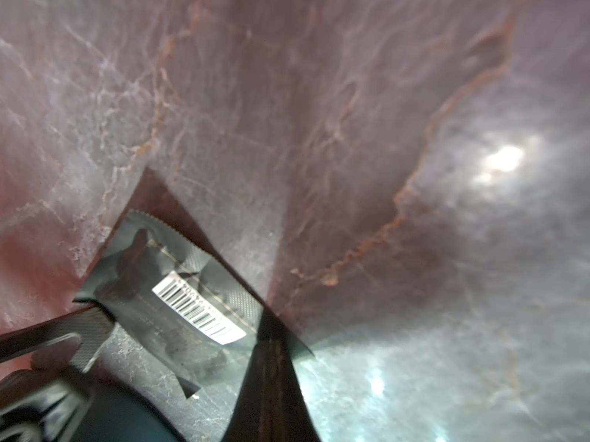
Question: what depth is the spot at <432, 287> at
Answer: Approximately 6.6 centimeters

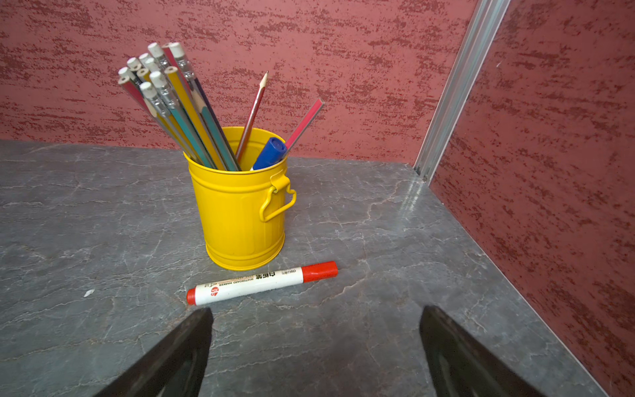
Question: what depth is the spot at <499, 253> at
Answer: Approximately 33.8 centimeters

